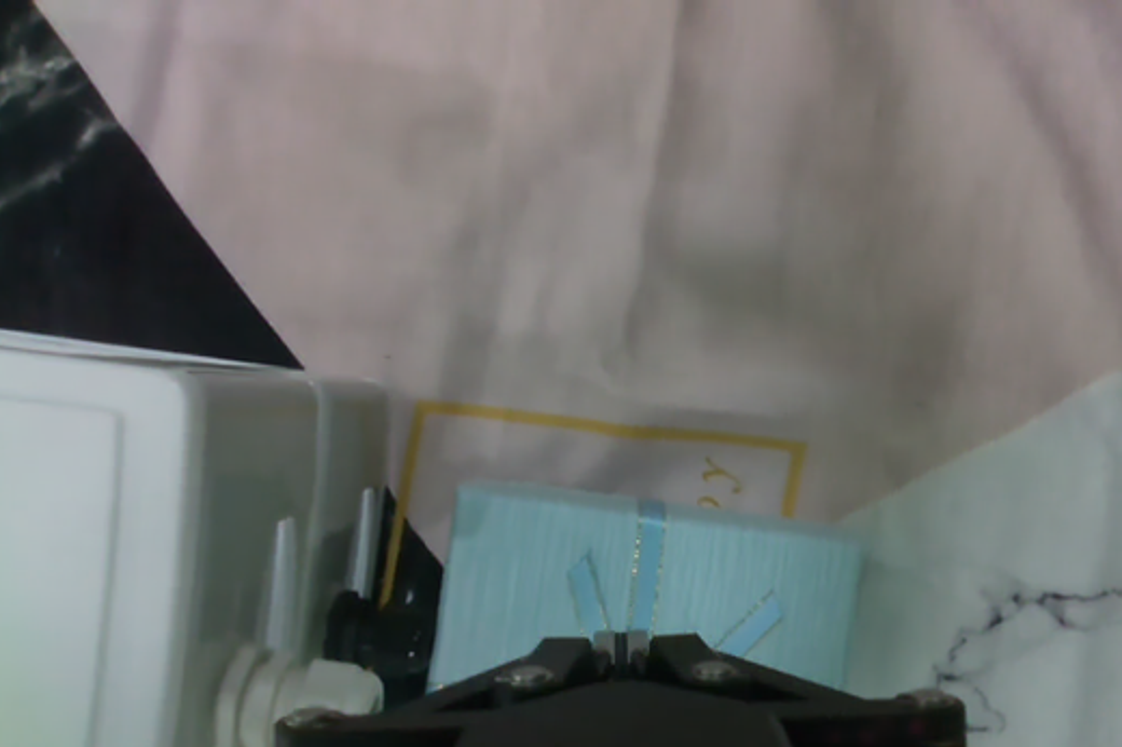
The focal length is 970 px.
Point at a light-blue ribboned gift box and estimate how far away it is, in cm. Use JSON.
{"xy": [577, 562], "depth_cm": 35.5}
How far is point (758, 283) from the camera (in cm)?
42.2
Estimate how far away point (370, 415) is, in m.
0.384
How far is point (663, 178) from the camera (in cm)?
42.2
